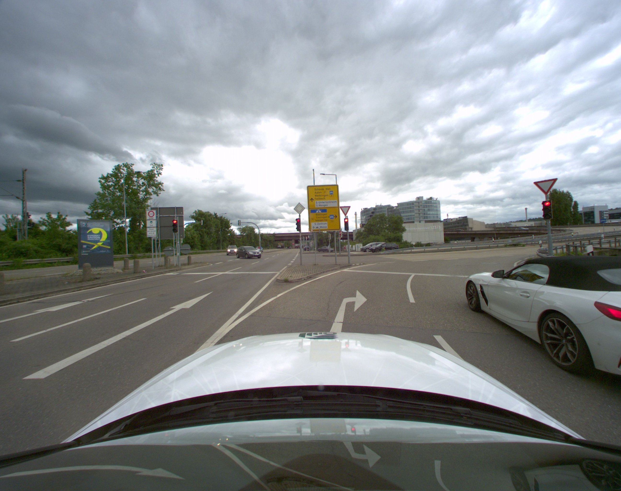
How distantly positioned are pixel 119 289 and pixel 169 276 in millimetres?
3512

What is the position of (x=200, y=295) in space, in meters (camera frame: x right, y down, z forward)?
(-3.58, 1.59, 7.27)

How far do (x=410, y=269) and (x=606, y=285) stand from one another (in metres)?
10.4

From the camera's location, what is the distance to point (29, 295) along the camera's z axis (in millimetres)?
7115

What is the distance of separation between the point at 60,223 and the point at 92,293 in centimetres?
2402

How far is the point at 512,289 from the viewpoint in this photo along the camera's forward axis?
12.3 feet

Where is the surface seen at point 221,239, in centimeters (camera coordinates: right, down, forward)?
(-2727, -139, 6793)

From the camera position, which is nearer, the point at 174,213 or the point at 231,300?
the point at 231,300

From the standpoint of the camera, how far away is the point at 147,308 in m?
5.92

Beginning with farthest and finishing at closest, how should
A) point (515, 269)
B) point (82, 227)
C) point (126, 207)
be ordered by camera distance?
1. point (126, 207)
2. point (82, 227)
3. point (515, 269)

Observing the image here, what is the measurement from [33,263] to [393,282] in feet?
90.0

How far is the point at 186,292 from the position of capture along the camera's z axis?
796 cm

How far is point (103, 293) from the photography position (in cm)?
786

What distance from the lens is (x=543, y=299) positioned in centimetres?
305

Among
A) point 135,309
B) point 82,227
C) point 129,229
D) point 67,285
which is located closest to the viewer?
point 135,309

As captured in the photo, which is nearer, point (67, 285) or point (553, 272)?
point (553, 272)

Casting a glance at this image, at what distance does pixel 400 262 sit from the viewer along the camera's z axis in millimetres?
17539

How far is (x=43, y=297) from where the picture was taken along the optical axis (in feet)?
24.1

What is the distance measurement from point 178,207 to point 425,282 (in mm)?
17293

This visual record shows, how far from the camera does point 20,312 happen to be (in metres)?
5.84

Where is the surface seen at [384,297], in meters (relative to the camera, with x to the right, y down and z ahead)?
(2.04, 1.52, 6.75)

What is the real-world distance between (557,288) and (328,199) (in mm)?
14237

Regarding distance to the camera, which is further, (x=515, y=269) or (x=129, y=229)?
(x=129, y=229)
